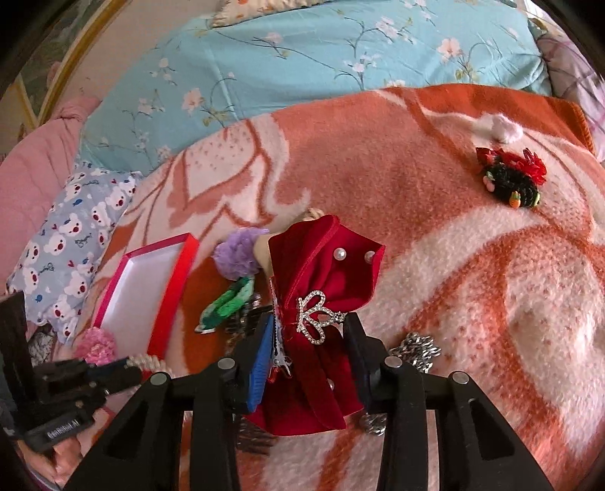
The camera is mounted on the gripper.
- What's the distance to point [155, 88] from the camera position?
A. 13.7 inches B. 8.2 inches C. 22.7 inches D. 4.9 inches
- A
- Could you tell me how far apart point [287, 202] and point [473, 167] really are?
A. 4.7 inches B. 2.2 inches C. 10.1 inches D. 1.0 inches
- C
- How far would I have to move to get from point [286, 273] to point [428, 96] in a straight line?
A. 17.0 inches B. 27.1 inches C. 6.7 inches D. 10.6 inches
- A
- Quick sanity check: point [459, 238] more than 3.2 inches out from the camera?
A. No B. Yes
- B
